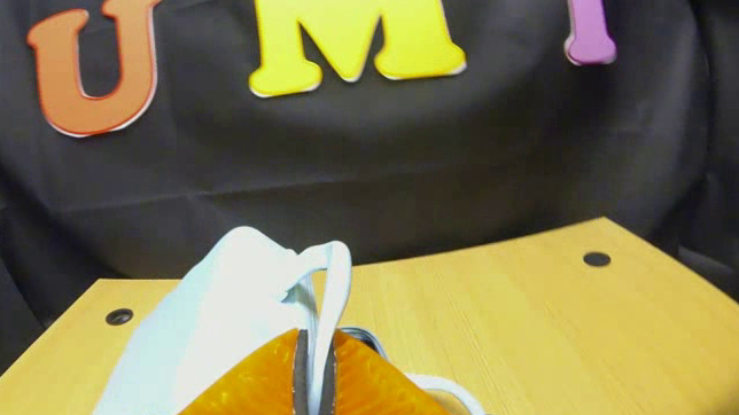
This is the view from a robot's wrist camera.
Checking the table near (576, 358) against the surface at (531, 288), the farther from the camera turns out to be the surface at (531, 288).
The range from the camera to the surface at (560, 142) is 60.5 cm.
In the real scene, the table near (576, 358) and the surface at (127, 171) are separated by 73.3 cm, point to point.
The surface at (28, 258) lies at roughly 53.8 cm from the camera.
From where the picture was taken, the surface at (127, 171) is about 52.6 cm away.
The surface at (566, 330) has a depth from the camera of 39.9 cm.
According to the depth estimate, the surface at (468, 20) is 51.1 cm from the camera.
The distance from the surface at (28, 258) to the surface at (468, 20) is 103.2 cm.
